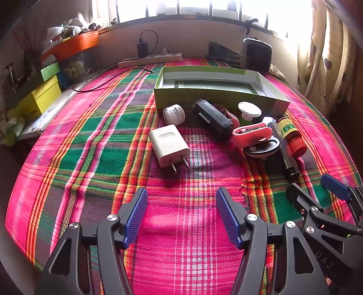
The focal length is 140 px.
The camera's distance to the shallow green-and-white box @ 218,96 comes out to 0.191 meters.
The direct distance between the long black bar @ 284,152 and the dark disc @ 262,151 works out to 0.037 meters.
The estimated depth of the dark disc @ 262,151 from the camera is 0.132 meters.
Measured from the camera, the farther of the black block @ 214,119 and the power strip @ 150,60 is the power strip.
